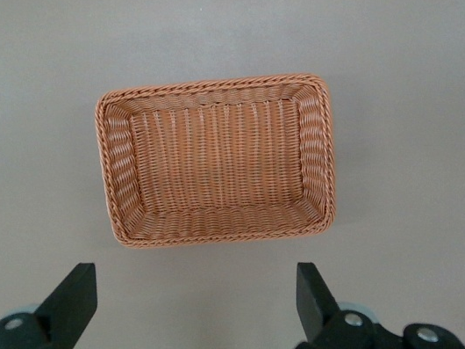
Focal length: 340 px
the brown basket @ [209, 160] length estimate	33.7 centimetres
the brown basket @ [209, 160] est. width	23.5 centimetres
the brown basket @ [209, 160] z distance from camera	55.6 centimetres
